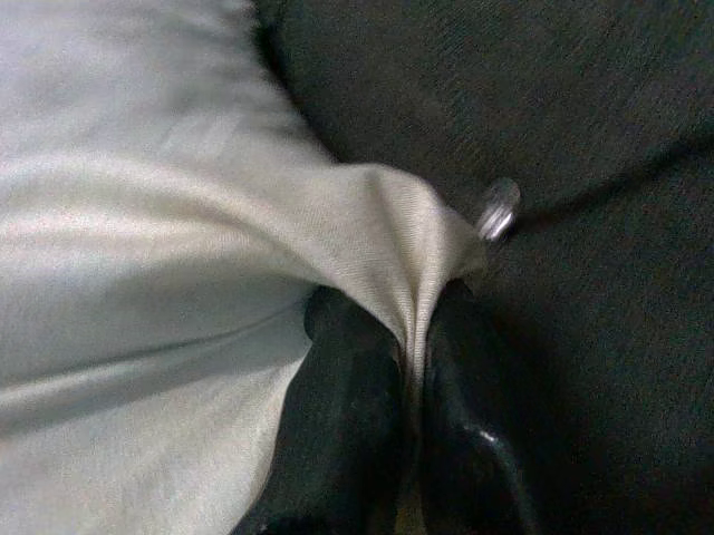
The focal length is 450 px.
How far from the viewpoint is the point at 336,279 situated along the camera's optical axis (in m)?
0.076

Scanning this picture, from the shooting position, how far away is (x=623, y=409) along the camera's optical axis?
122mm

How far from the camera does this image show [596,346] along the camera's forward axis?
12.5cm

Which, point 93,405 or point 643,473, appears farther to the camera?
point 643,473

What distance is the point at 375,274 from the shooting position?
0.076 metres

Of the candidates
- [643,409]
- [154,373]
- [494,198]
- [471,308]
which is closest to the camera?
[471,308]

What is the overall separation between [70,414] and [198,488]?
3.1 centimetres

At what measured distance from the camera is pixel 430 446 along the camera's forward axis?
66mm

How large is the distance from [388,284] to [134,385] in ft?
0.192

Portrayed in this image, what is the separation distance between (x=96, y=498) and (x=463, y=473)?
0.231 feet

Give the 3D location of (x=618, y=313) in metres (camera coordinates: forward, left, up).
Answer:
(0.119, -0.068, -0.014)

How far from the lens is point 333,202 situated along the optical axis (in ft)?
0.268

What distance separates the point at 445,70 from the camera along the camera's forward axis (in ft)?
0.498

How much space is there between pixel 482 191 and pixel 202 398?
105 mm

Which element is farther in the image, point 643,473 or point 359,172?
point 643,473

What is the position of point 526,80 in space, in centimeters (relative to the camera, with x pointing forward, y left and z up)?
(12.6, -4.7, 5.0)

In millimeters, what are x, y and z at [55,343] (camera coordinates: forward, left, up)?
(89, 59, -16)

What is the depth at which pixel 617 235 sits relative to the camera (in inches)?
4.52

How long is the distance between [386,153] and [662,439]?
0.133 metres

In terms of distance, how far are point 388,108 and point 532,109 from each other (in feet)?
0.229

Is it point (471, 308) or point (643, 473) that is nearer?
point (471, 308)

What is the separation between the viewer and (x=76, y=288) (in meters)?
0.085

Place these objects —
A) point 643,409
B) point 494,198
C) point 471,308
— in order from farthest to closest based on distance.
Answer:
point 494,198 > point 643,409 > point 471,308
